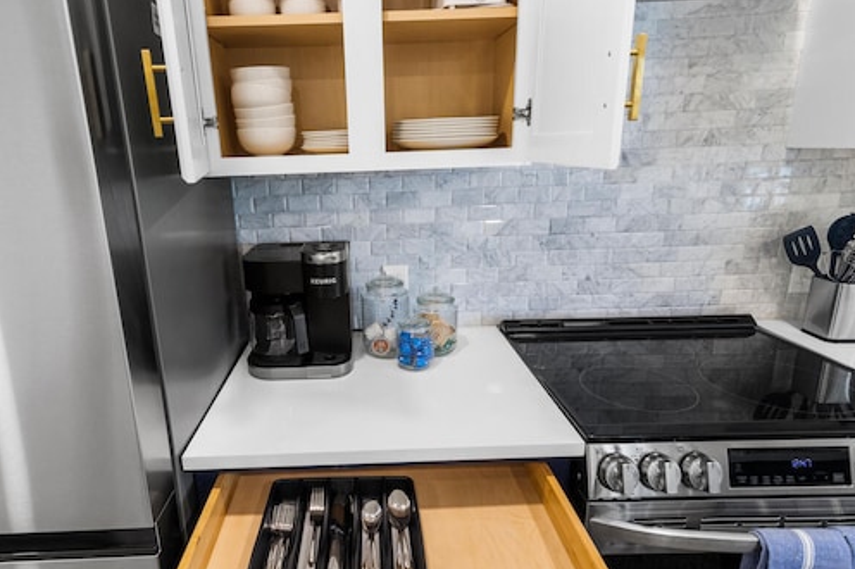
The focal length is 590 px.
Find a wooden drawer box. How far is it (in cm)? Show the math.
Location: (464, 537)
Edges: (181, 561), (595, 550)
Apparent size = √((595 − 181)² + (561 − 550)²) = 414 px
Actual size ≈ 67.8 cm
Distance = focal length × actual size / apparent size = 590 × 67.8 / 414 = 96.6 cm
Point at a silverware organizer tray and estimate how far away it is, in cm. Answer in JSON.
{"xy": [349, 552], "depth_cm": 100.8}
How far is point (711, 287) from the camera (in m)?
1.544
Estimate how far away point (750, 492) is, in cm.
104.3
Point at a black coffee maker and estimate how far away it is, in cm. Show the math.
Location: (299, 309)
Edges: (297, 243), (302, 378)
Apparent size = √((302 − 297)² + (378 − 243)²) = 135 px
Actual size ≈ 29.9 cm
Distance = focal length × actual size / apparent size = 590 × 29.9 / 135 = 130.7 cm
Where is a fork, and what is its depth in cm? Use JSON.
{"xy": [316, 528], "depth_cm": 105.2}
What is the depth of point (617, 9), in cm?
87.3
